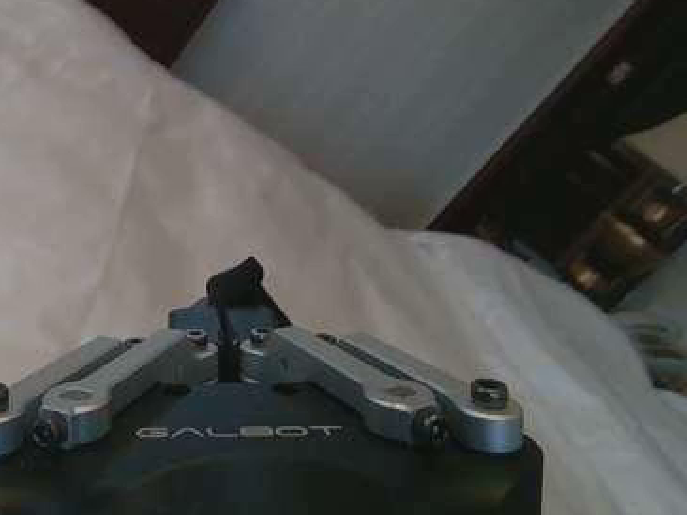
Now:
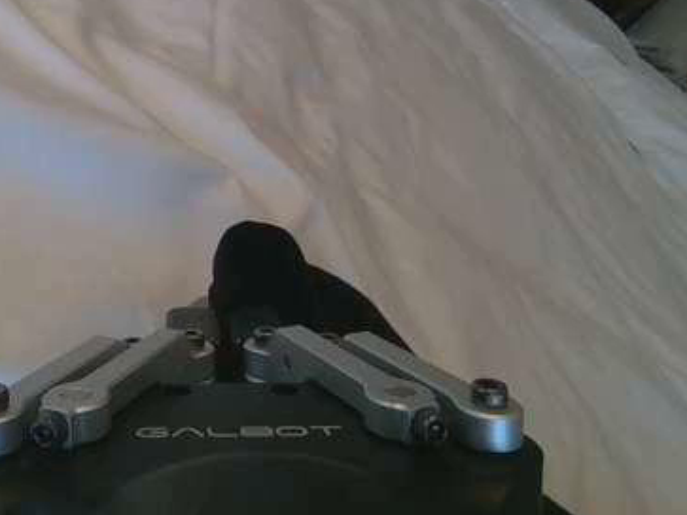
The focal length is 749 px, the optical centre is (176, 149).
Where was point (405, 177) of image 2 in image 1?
out of view
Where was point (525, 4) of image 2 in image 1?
[509, 326]
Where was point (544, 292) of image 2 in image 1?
out of view
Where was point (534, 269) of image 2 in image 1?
out of view
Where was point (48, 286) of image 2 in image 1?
out of view
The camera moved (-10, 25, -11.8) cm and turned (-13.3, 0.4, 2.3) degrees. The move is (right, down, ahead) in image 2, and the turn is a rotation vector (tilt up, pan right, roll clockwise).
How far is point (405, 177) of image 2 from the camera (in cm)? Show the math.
Same point in image 1: out of view, so can't triangulate
Depth ≈ 47.0 cm
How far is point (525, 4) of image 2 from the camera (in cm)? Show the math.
Same point in image 1: (509, 326)
Lens distortion: small
Corrected for the turn = (509, 326) rotated by (13.3, -0.4, -2.3) degrees = (498, 136)
Disparity in y = 136 − 4 = 132 px
Pixels from centre = 136 − 149 = -13 px
Depth = (focal length × move down − pixels from centre × move ahead) / disparity = (749 × 25 − (-13) × (-11.8)) / 132 = (18725 − 153.4) / 132 = 18571.6 / 132 = 140.7 cm
